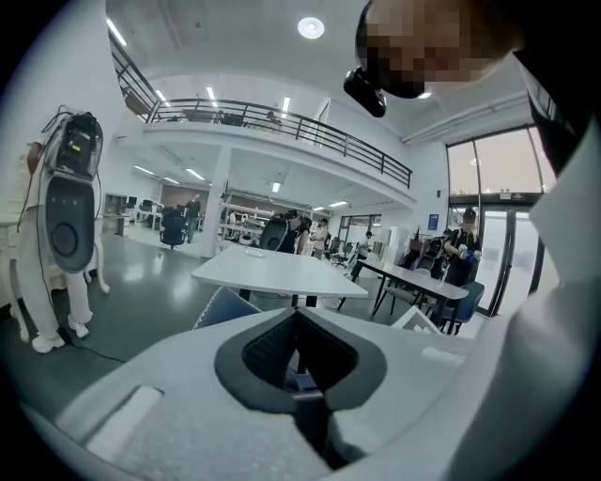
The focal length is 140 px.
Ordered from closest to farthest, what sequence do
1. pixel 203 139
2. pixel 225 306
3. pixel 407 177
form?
pixel 225 306, pixel 203 139, pixel 407 177

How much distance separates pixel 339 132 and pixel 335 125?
463mm

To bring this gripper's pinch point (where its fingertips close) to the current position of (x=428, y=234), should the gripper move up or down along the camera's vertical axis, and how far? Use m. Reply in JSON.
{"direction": "up", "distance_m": 0.178}

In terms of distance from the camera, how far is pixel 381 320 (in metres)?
1.627

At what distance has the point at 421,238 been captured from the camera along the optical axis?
3310 millimetres

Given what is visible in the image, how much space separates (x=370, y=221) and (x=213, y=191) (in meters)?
5.083

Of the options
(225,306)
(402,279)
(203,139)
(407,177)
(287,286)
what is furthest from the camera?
(407,177)

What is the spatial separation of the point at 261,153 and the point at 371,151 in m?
3.061

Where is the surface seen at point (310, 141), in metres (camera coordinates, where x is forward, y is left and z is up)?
(3.060, -0.281, 2.388)

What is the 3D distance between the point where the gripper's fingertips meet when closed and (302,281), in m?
0.502

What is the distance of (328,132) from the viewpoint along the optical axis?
3.100 meters

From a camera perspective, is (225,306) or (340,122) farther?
(340,122)

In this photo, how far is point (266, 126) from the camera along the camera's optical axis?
274.3cm

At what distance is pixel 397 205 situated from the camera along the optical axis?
4.042 meters

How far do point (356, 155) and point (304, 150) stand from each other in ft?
5.169

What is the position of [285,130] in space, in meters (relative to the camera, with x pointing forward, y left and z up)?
(2.887, 0.308, 2.599)

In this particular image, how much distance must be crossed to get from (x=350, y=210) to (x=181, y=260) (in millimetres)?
5341

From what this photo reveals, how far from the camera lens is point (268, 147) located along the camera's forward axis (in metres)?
2.637

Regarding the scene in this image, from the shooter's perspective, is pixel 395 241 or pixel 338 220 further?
pixel 338 220

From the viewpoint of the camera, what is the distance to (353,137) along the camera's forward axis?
318.3 centimetres

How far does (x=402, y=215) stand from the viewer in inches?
161.18

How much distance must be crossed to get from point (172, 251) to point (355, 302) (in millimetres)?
3880

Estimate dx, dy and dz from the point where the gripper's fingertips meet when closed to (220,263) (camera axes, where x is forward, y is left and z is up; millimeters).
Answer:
(472, 360, -58)

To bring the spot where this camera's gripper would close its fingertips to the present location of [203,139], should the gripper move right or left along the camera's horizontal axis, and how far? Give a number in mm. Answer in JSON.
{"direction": "left", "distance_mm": 2038}

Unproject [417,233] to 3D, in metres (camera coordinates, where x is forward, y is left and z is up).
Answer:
(3.170, -3.199, 0.144)

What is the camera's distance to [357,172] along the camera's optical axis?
3142 mm

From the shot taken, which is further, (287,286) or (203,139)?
(203,139)
